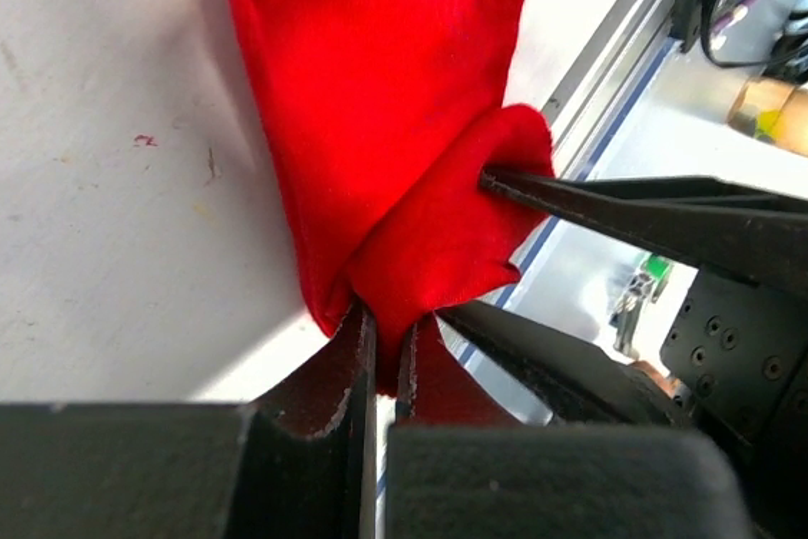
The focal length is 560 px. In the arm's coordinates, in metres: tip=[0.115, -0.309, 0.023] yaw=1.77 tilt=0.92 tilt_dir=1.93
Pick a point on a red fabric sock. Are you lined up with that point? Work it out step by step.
Red fabric sock: at (376, 5)
Spot straight below the gripper: (398, 311)
Error right in the picture ≈ 0.009 m (measured in the arm's xy plane; from this camera angle, the point appears left of the landing spot)
Error up in the picture ≈ 0.075 m
Picture right, in the arm's axes = (cos(yaw), sin(yaw)) = (cos(1.77), sin(1.77)) = (-0.198, 0.980)
Picture up, in the arm's axes = (-sin(yaw), cos(yaw)) = (-0.980, -0.198)
Move = error right * picture right + error up * picture up = 0.009 * (-0.198, 0.980) + 0.075 * (-0.980, -0.198) = (-0.075, -0.006) m
New position = tip + move = (0.115, -0.309) + (-0.075, -0.006) = (0.040, -0.315) m
Length of the move = sqrt((-0.075)^2 + (-0.006)^2) = 0.075 m
Lined up (within 0.02 m)? 0.075 >= 0.02, so no
